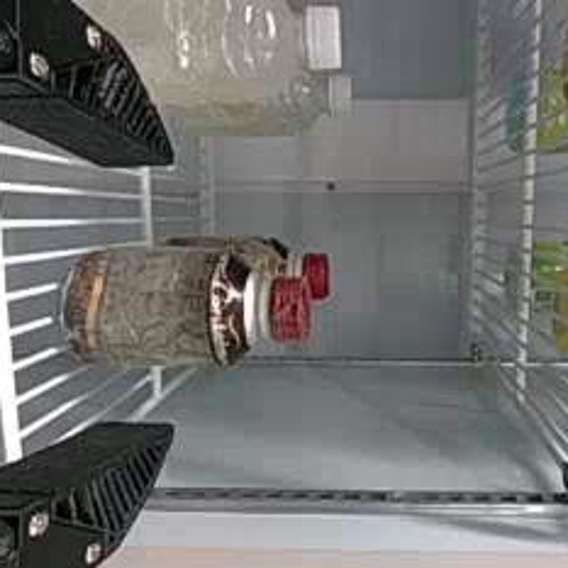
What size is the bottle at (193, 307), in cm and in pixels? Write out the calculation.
Actual size ≈ 13.0 cm
Opposite edges: (64, 307), (308, 307)
Size in the image = 308 - 64 = 244 px
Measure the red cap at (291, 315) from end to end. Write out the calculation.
Actual size ≈ 3.6 cm
Opposite edges: (291, 279), (291, 342)
Size in the image = 342 - 279 = 63 px
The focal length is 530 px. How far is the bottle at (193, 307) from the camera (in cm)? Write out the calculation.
Depth = focal length · actual size / size in the image = 530 · 13.0 / 244 = 28.2 cm
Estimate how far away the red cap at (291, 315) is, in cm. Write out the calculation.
Depth = focal length · actual size / size in the image = 530 · 3.6 / 63 = 30.3 cm
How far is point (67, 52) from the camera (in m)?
0.13
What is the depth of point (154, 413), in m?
0.41
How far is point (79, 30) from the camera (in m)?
0.13
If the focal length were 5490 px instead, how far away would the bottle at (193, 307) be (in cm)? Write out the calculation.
Depth = focal length · actual size / size in the image = 5490 · 13.0 / 244 = 292.5 cm
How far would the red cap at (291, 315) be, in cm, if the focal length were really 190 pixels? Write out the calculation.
Depth = focal length · actual size / size in the image = 190 · 3.6 / 63 = 10.9 cm
